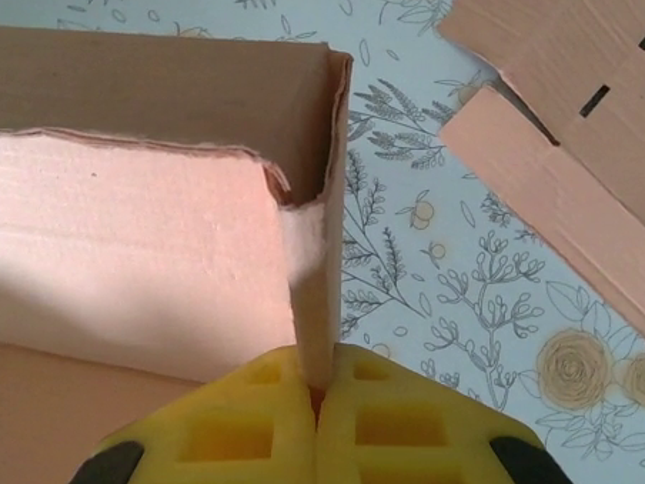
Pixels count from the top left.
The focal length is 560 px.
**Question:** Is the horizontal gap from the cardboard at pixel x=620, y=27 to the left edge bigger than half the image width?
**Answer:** yes

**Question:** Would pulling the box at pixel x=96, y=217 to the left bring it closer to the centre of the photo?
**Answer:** no

